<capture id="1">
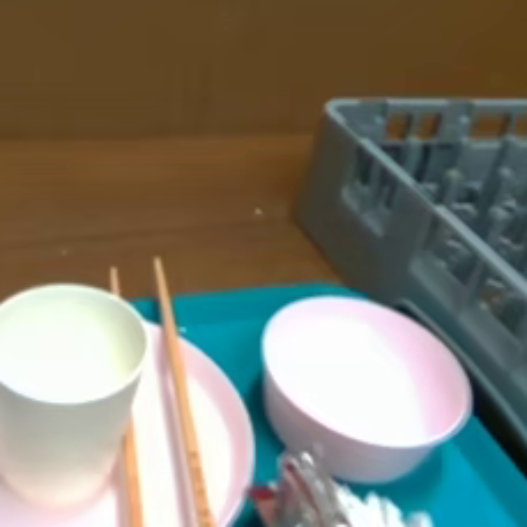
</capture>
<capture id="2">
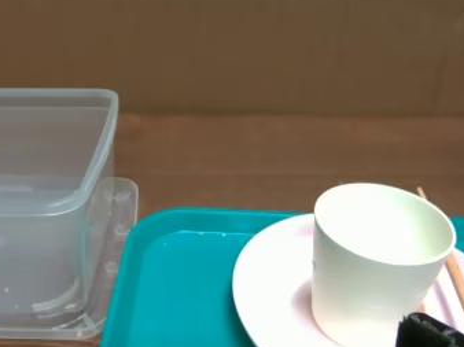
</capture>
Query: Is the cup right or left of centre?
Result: Right
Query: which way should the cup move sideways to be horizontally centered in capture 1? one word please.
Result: Right
